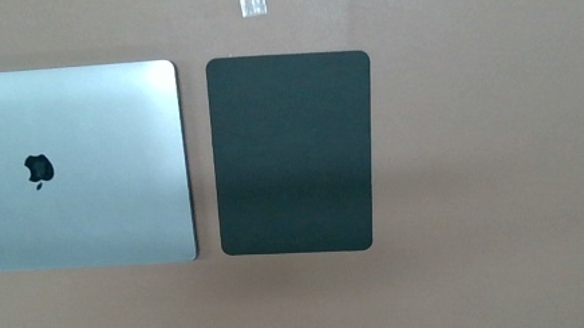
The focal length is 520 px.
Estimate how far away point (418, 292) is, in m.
0.571
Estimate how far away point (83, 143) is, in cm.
53.1
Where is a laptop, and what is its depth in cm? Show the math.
Position in the image: (42, 168)
Opposite edges: (32, 71), (46, 267)
Apparent size = √((46 − 32)² + (267 − 71)²) = 196 px
True size ≈ 21.0 cm
Depth = focal length × true size ÷ apparent size = 520 × 21.0 ÷ 196 = 55.7 cm
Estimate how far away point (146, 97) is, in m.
0.516
